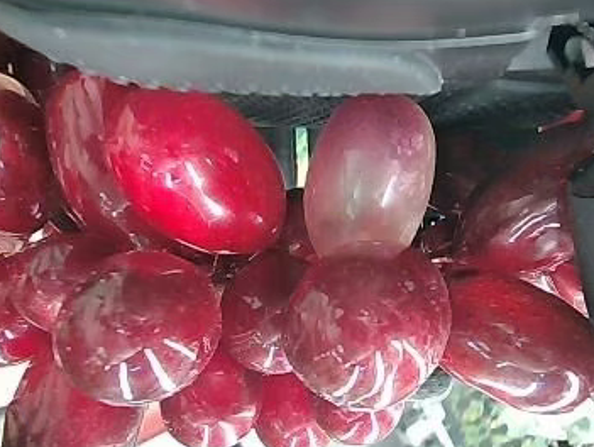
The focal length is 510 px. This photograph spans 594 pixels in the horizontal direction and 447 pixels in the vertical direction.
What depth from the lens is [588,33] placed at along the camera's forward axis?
2.43 inches

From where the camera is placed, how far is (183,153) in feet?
0.266

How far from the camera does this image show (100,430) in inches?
3.53

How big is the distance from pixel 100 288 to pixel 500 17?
0.204ft

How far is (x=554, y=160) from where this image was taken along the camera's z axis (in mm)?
87

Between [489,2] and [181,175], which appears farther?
[181,175]

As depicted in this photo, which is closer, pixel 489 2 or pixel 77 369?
pixel 489 2

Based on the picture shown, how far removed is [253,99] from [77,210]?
37mm

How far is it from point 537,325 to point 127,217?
0.071 m

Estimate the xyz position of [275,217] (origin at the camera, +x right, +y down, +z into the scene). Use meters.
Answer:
(-0.003, -0.001, 0.088)

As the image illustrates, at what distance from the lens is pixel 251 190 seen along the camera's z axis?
0.084 m

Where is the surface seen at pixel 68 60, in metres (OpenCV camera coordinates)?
(-0.027, -0.019, 0.070)

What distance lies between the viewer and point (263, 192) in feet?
0.280

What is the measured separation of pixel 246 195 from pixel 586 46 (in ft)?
0.169

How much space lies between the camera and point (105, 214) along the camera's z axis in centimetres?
9.2

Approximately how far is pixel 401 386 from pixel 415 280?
0.59 inches

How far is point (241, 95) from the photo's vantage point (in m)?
0.083

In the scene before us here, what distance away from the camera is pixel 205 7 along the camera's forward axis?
0.061 m

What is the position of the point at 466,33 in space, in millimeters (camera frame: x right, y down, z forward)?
(19, -21, 59)

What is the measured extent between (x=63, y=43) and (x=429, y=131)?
0.050 meters
